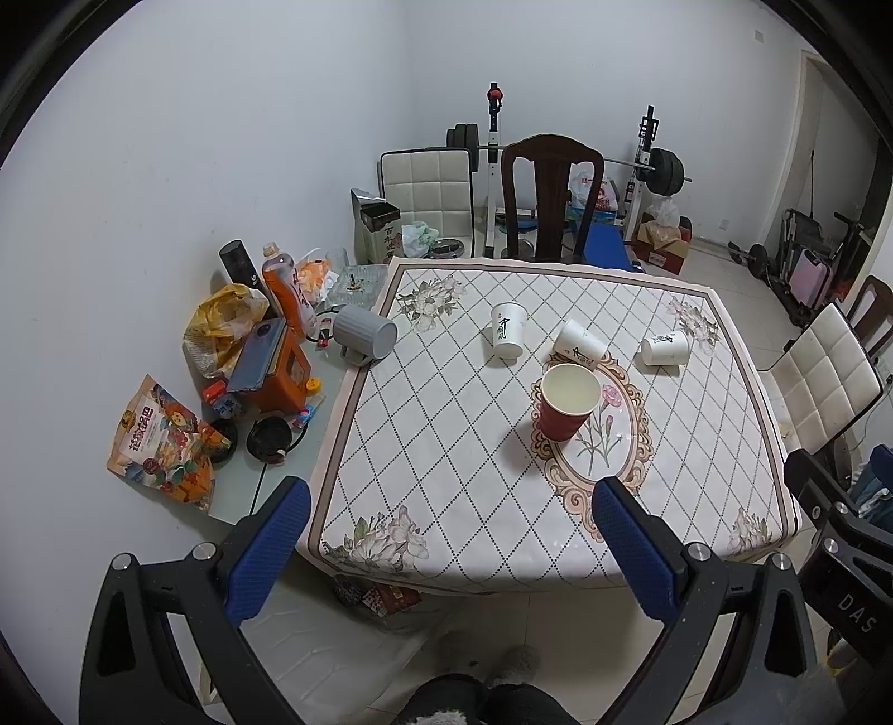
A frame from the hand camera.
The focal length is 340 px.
Q: From the camera's view, the space between the red paper cup seen at (565, 406) and the grey mug seen at (366, 336) lies on which side of the grey mug seen at (366, 336), left or right?
A: right
Q: Sweeping a ruler's edge bottom-to-top across the picture, which object does it meet first, the grey mug seen at (366, 336) or the dark wooden chair seen at (550, 196)?
A: the grey mug
Q: If a crop box centered on the red paper cup seen at (565, 406) were slid until it was centered on the grey mug seen at (366, 336), would it slide left or right?
A: left
Q: With fake shallow focus locked on the nearest part of the scene, which of the dark wooden chair seen at (550, 196) or the grey mug seen at (366, 336) would look crisper?
A: the grey mug
